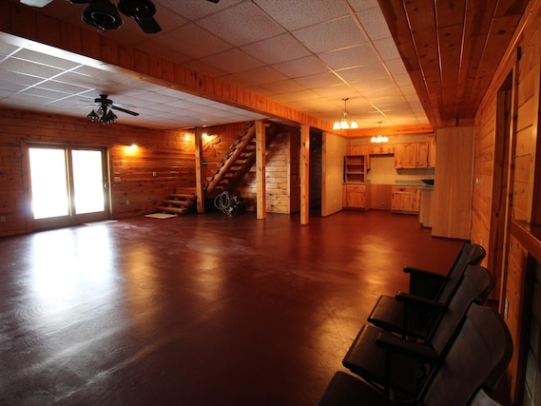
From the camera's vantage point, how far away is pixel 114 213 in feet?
27.5

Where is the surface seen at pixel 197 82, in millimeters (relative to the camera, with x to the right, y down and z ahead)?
(-1016, -1679, 4094)

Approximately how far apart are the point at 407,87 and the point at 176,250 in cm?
473

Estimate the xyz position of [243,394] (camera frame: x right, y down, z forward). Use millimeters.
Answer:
(-164, 1187, 1823)

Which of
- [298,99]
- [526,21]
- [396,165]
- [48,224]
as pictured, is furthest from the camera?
[396,165]

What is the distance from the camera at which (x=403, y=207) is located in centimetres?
895

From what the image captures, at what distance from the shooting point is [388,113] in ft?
23.1

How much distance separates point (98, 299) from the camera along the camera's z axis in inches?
125

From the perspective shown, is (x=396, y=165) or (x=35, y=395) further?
(x=396, y=165)

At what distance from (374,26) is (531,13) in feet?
4.39

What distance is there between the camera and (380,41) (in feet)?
10.2

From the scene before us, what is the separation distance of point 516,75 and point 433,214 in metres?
4.44

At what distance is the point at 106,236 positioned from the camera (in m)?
6.16

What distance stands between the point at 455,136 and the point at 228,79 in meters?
4.25

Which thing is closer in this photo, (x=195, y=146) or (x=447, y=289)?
(x=447, y=289)

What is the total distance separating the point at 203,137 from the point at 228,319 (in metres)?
8.53

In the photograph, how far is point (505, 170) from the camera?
281cm

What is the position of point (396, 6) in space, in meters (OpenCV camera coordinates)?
(0.77, -1.20, 1.77)

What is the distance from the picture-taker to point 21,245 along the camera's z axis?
5.51 meters

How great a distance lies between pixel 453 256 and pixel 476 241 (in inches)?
18.5

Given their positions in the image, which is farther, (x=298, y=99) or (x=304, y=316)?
(x=298, y=99)

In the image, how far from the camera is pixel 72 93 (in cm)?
509

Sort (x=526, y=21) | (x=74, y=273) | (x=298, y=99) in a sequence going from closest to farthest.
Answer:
(x=526, y=21), (x=74, y=273), (x=298, y=99)
